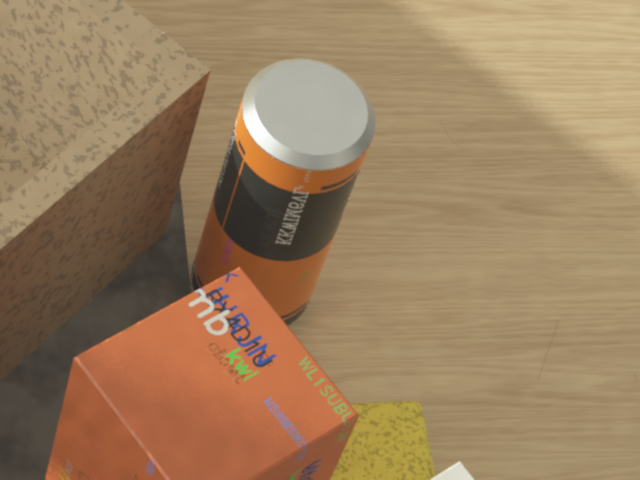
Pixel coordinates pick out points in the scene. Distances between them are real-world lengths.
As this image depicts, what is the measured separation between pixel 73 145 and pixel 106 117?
0.019m

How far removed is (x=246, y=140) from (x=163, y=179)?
7.5cm

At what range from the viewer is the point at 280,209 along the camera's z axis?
3.023ft

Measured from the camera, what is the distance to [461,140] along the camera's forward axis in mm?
1086

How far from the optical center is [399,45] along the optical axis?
1109 millimetres

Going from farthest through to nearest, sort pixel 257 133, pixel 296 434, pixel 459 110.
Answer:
pixel 459 110 → pixel 257 133 → pixel 296 434

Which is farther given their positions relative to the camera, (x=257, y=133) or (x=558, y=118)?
(x=558, y=118)

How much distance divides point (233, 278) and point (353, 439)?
156 mm

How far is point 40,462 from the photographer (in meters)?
0.952

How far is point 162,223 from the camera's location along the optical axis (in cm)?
101.1

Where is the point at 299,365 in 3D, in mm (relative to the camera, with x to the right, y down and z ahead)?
(-7, 43, 794)

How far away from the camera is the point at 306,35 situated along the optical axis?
3.613ft

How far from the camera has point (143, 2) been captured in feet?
3.582

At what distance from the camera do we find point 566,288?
3.456 feet

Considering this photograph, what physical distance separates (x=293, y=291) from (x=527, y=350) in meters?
0.119

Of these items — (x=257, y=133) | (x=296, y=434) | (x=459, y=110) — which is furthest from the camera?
(x=459, y=110)

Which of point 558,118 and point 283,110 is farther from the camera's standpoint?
point 558,118

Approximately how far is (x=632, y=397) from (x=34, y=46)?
0.302 metres

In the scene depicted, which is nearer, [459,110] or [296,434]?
[296,434]

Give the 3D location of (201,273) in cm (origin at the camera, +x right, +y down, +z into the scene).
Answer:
(-5.0, 1.4, 99.1)

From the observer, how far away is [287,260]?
95.2cm

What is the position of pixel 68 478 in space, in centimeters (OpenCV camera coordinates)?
(-9.0, 8.5, 83.3)

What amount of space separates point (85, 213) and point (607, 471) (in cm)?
25.8
